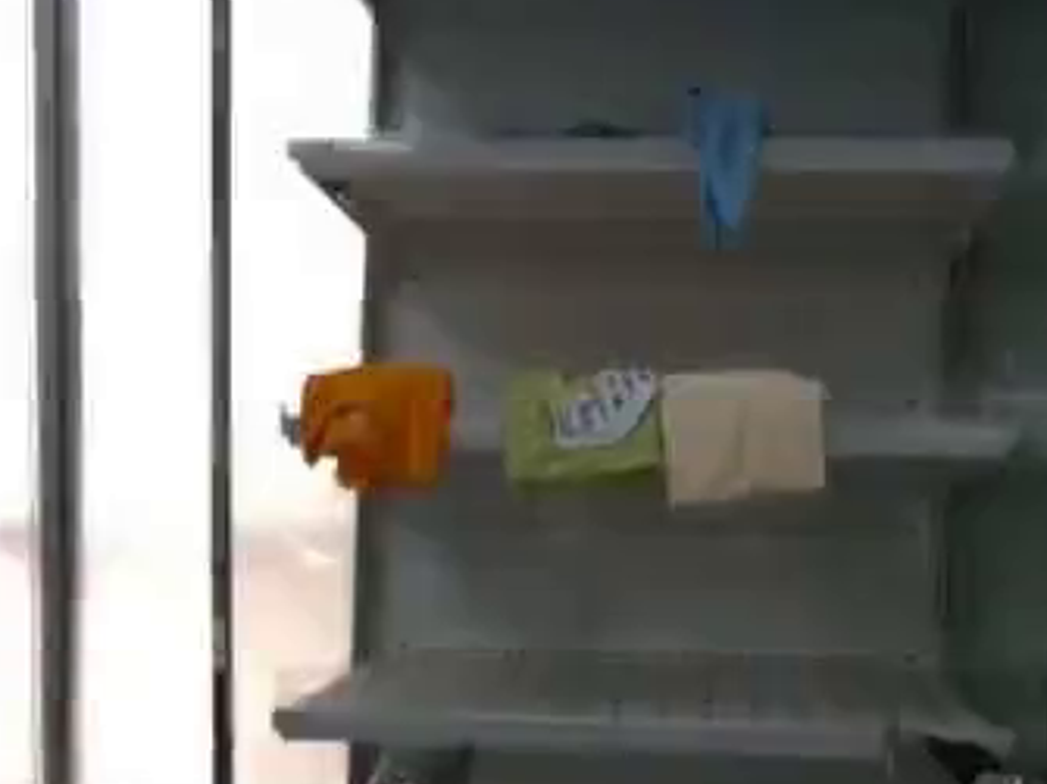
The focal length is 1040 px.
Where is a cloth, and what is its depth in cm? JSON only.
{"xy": [745, 420], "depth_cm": 123.3}
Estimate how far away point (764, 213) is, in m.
1.398
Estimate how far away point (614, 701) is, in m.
1.354
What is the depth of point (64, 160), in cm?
190.9
